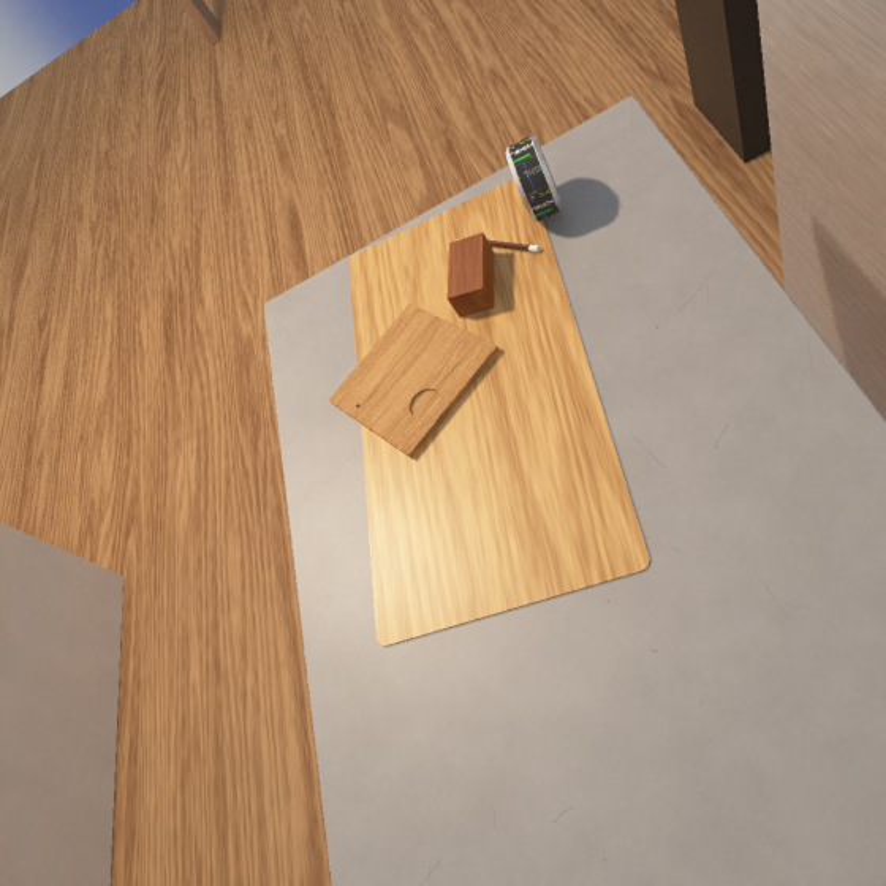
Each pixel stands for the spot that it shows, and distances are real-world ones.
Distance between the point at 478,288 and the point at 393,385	14 centimetres
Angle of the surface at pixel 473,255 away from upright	89 deg
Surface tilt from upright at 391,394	90 deg
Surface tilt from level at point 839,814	0 deg
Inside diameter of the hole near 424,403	4 centimetres
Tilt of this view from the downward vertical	39 deg
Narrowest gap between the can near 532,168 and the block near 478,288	5 centimetres
